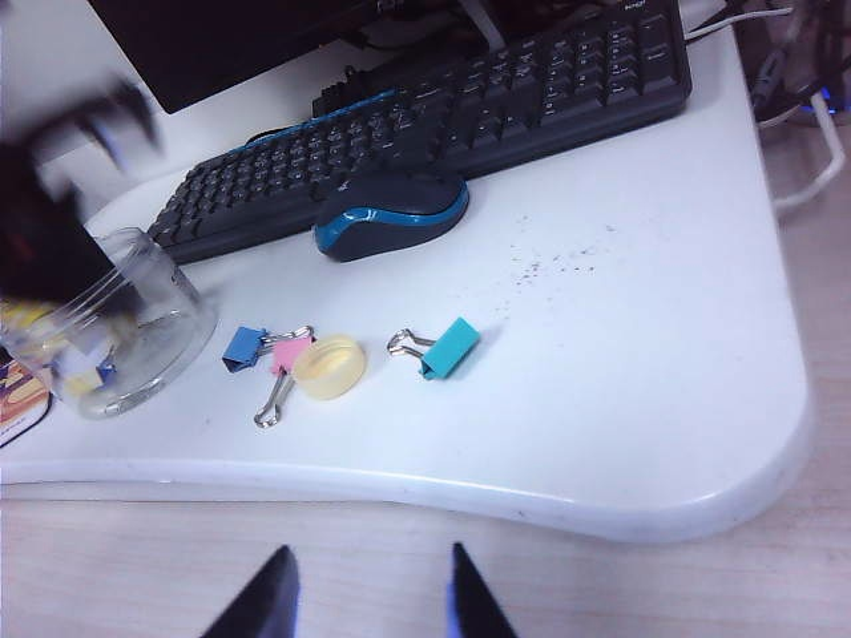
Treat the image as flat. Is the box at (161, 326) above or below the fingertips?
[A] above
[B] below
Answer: [A] above
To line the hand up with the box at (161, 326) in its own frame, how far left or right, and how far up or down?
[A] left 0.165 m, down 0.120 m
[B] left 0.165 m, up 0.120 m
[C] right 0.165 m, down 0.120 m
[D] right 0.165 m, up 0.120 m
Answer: [A] left 0.165 m, down 0.120 m
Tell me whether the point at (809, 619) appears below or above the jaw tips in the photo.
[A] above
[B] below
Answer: [B] below
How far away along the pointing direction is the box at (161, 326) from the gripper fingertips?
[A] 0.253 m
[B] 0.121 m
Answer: [A] 0.253 m
